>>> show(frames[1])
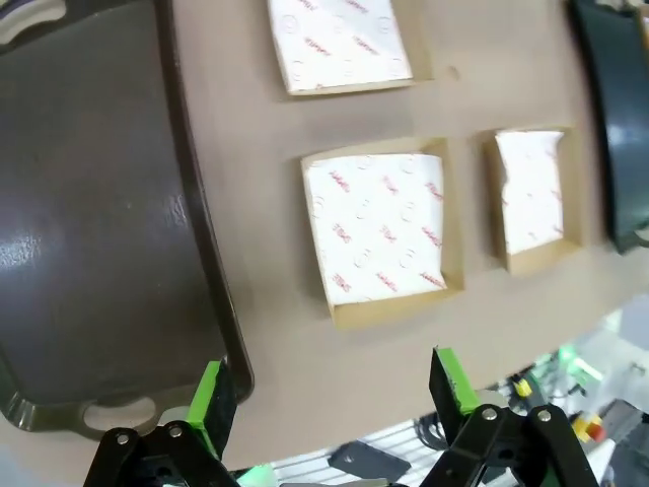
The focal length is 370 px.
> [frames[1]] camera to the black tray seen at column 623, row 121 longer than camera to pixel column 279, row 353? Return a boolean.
true
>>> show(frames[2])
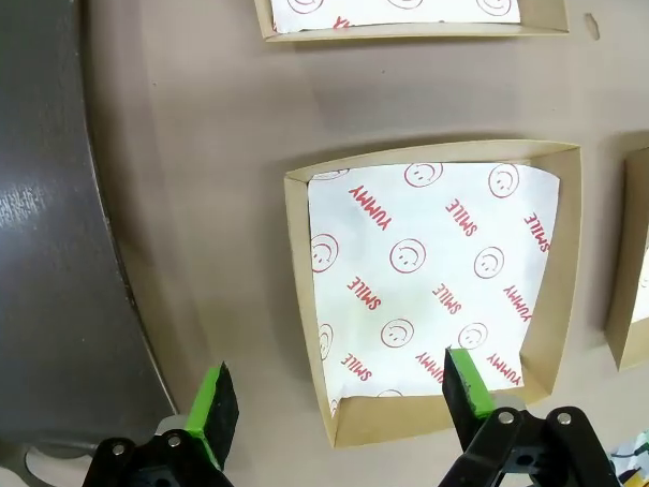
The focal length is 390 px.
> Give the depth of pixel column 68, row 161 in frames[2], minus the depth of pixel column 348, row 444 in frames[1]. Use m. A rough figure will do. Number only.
-0.36
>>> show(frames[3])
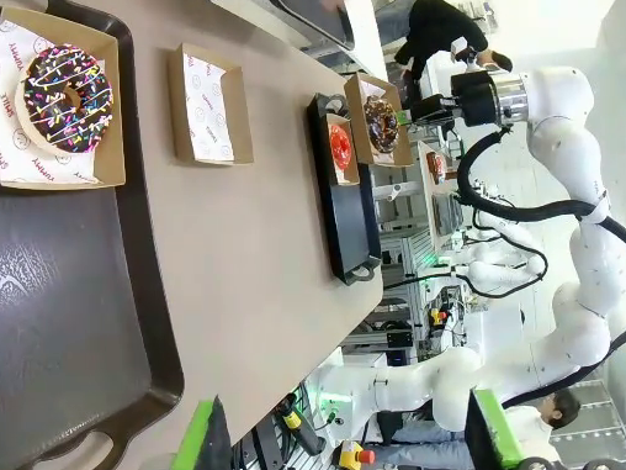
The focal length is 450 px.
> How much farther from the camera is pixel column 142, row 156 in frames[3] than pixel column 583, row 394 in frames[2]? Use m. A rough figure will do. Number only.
0.17
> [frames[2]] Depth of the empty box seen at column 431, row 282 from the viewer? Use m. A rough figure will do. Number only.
0.20
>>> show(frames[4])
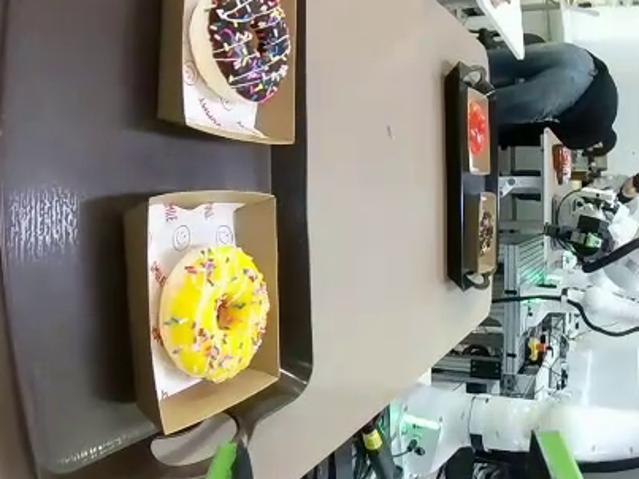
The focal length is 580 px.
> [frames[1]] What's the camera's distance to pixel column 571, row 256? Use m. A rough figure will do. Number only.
0.40
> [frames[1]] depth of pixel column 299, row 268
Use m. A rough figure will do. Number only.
0.32
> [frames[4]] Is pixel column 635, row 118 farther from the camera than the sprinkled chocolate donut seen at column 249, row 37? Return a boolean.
true
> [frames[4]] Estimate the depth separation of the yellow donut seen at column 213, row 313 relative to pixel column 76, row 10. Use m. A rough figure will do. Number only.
0.06
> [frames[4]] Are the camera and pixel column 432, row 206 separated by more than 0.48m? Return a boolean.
true
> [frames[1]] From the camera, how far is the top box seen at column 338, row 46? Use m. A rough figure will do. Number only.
0.29
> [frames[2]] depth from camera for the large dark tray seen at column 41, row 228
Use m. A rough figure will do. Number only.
0.17
